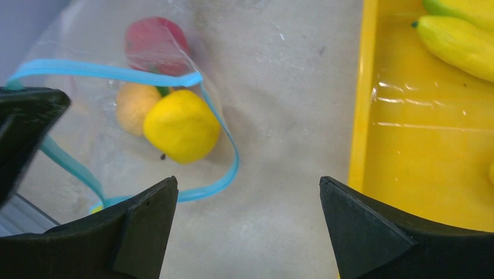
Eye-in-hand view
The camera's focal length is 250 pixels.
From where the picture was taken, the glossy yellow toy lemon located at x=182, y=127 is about 238 mm away.
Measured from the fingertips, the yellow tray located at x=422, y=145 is 195 mm away.
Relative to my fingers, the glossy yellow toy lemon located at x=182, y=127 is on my left.
